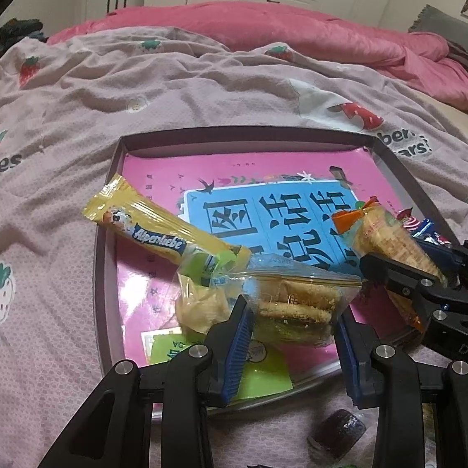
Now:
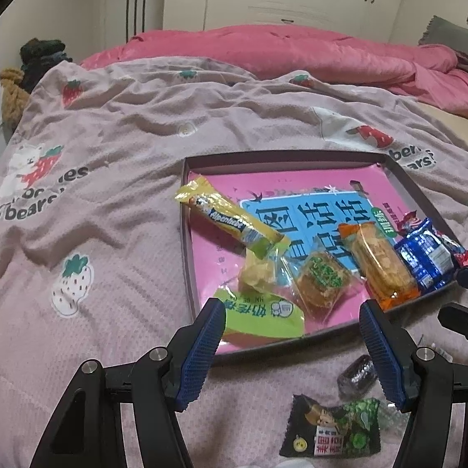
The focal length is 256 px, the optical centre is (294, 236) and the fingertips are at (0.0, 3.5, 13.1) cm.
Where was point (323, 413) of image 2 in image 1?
out of view
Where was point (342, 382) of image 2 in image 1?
[314, 447]
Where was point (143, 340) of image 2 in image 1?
[60, 384]
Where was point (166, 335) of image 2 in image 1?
[84, 380]
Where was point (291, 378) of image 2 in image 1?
[245, 440]
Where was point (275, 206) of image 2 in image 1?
[230, 199]
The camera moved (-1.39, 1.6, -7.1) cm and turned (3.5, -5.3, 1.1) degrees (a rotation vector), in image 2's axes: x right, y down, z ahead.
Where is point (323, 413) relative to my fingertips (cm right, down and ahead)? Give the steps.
Same point in image 1: out of view, so can't triangulate
Estimated depth ≈ 14.9 cm
Right of the camera ≈ 2.0 cm
Down from the camera ≈ 12.5 cm
From the fingertips = (right, down, depth) − fingertips = (2.0, 12.5, 14.9) − (0.0, 3.5, 13.1) = (2.0, 9.0, 1.8) cm
Would the fingertips close on that exact spot? no
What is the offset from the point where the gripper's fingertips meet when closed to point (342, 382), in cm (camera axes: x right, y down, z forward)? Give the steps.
Same point in image 1: (314, 447)
Lens distortion: too large to triangulate
Estimated depth ≈ 17.5 cm
Right of the camera ≈ 3.8 cm
Down from the camera ≈ 11.5 cm
From the fingertips = (right, down, depth) − fingertips = (3.8, 11.5, 17.5) − (0.0, 3.5, 13.1) = (3.8, 8.0, 4.4) cm
Would the fingertips close on that exact spot? no
